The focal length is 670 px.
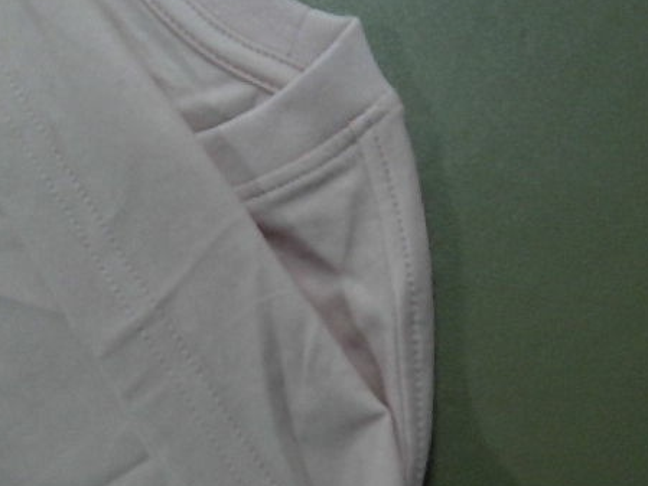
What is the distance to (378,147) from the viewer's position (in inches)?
6.23

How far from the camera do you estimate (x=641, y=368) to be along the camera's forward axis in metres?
0.151

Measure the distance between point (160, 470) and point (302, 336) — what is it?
0.151ft

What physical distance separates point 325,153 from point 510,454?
0.081 meters

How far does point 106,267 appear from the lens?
0.162 metres

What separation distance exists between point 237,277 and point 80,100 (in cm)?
6.0

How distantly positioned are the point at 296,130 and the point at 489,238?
52mm

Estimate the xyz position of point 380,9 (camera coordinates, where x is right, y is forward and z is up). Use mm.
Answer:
(14, 163, 57)

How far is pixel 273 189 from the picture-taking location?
0.160 metres

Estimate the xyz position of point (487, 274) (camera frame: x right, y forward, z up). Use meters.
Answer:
(0.038, 0.155, -0.007)

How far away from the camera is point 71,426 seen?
6.29 inches

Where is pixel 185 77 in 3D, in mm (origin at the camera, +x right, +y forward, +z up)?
(-34, 166, 41)

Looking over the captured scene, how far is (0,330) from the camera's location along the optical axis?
16.4cm

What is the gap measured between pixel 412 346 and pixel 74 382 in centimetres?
8.2

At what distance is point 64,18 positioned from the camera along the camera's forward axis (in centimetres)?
16.7

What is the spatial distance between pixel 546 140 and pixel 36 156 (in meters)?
0.124

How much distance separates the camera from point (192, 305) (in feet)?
0.520

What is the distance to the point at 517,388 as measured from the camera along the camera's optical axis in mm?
153
